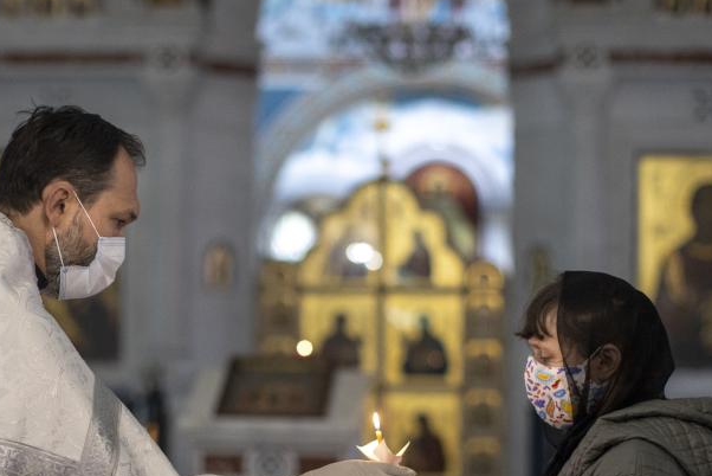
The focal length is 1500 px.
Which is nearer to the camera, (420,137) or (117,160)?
(117,160)

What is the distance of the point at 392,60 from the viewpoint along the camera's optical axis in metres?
12.6

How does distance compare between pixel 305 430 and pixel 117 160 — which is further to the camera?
pixel 305 430

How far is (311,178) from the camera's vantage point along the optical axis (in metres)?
20.2

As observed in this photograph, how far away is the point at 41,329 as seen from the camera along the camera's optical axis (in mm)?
2538

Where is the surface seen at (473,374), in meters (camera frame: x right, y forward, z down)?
(1.00, 12.73, 1.16)

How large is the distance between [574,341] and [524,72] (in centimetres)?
968

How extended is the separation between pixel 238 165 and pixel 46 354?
32.7ft

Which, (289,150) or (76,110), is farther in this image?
(289,150)

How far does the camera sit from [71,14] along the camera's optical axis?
11.8 m

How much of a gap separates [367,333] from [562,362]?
34.3 feet

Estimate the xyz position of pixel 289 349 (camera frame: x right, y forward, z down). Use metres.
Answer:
(-0.58, 12.86, 0.96)

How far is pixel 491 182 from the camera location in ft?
65.4

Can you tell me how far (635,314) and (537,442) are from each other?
792cm

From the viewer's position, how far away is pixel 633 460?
2605 millimetres

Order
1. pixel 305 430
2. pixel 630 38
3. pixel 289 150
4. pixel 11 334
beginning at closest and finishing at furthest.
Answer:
pixel 11 334
pixel 305 430
pixel 630 38
pixel 289 150

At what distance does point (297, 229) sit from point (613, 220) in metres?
8.75

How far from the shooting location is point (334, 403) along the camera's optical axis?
6.56 m

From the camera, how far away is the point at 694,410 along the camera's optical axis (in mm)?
2672

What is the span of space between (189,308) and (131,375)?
708 millimetres

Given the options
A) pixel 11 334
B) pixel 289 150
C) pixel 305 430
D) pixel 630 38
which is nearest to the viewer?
pixel 11 334

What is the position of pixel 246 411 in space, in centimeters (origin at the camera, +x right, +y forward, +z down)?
(-48, 648, 75)

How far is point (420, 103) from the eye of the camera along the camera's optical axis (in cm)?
2030
